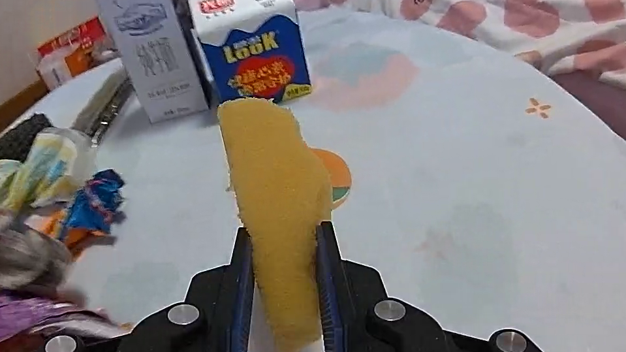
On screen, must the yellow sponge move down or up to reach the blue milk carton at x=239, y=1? Up
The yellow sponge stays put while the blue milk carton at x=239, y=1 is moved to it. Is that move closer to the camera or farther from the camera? Closer
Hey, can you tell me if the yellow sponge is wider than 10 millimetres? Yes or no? Yes
